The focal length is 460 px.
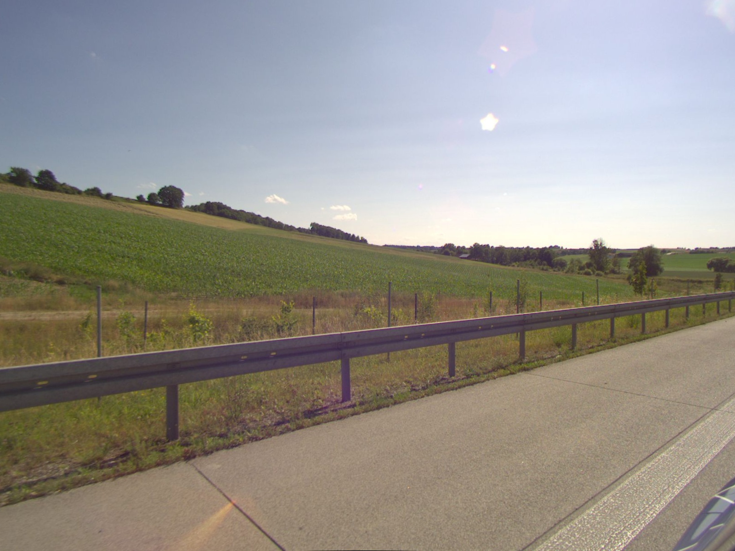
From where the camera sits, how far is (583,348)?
29.5ft

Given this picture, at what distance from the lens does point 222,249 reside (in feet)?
203

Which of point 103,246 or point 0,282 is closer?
point 0,282

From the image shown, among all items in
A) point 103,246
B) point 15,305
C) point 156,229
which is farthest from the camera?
point 156,229

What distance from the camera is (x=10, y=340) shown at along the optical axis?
16.6 meters

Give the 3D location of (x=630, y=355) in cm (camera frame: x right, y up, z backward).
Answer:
(467, -137, -818)

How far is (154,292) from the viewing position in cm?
3052

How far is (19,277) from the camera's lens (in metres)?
29.8

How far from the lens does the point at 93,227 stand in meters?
61.2

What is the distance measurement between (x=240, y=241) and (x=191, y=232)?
8.61m

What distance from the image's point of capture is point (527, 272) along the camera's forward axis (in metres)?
22.8

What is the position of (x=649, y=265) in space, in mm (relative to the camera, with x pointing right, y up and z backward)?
(20342, 731, -33114)

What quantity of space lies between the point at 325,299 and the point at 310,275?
17.6 meters

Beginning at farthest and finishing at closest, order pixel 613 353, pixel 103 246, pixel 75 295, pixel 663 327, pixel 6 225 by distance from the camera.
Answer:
pixel 6 225, pixel 103 246, pixel 75 295, pixel 663 327, pixel 613 353

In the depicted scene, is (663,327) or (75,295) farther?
(75,295)

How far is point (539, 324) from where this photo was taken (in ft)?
27.0

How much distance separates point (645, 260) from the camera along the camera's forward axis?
33.2m

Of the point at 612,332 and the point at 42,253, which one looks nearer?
the point at 612,332

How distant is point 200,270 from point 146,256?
7640 mm

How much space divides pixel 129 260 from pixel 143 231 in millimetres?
27801

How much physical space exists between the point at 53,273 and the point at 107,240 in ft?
74.1

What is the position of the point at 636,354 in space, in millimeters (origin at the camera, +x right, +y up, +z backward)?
(4799, -1364, -8218)

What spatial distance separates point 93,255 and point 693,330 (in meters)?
44.1
